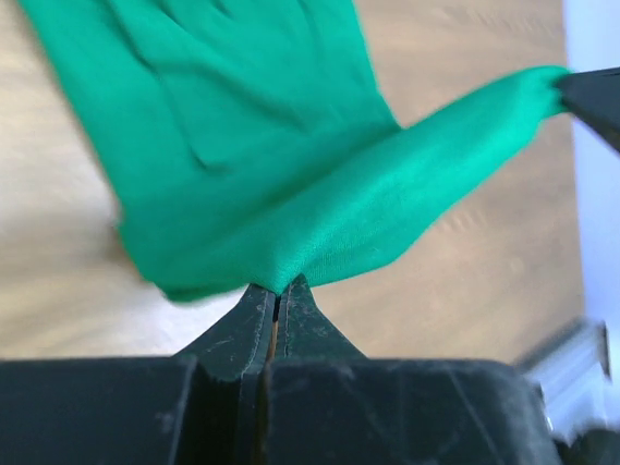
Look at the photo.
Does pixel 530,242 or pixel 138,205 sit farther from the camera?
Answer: pixel 530,242
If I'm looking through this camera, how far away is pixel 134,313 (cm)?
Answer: 25.0
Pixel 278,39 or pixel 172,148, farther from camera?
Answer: pixel 278,39
